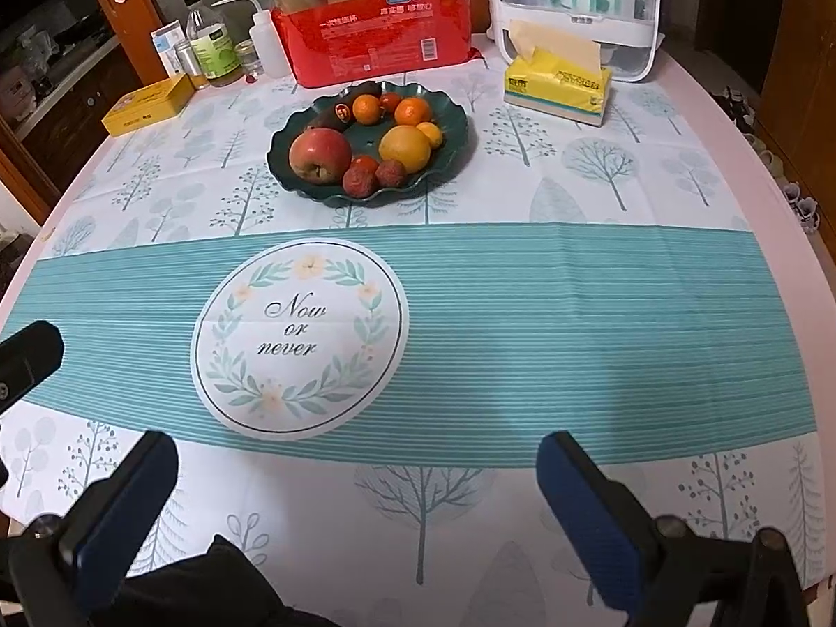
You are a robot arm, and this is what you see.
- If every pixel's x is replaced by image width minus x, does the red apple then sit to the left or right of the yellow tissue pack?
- right
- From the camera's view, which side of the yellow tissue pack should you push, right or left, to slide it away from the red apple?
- left
